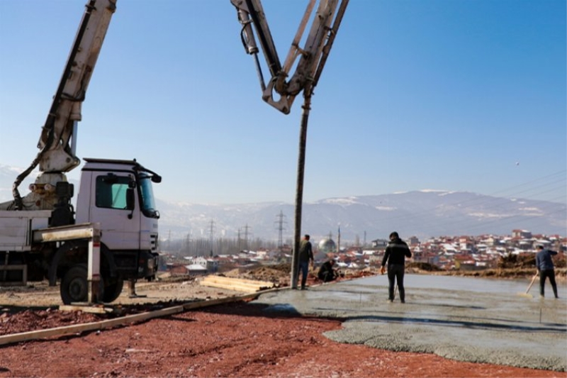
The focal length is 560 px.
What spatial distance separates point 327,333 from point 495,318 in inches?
162

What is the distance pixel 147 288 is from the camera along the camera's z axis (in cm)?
1880

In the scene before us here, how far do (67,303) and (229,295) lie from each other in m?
5.12

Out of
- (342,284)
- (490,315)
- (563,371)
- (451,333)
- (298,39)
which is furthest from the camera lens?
(342,284)

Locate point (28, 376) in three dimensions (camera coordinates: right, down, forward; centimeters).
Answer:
(-282, 207, 617)

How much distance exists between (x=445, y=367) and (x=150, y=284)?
54.7 feet

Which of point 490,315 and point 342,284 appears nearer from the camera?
point 490,315

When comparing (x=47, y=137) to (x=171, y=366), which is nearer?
(x=171, y=366)

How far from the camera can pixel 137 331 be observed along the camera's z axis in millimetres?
9094

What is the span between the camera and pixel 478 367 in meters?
6.76

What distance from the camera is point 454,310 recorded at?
1220cm

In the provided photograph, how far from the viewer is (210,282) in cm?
1916

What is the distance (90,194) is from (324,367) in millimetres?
7614

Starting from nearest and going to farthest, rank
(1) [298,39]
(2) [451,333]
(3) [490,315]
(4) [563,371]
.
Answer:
(4) [563,371], (2) [451,333], (3) [490,315], (1) [298,39]

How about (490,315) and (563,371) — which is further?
(490,315)

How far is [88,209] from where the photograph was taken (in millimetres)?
12289

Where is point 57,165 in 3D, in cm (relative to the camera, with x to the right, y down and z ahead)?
(-537, -56, 1326)

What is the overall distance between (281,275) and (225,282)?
7502mm

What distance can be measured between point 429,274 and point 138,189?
19699 mm

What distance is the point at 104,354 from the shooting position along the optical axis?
735cm

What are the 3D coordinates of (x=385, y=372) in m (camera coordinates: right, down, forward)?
(1.20, 2.14, 6.51)

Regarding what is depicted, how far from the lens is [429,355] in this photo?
7379 millimetres

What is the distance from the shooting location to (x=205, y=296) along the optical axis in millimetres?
15703
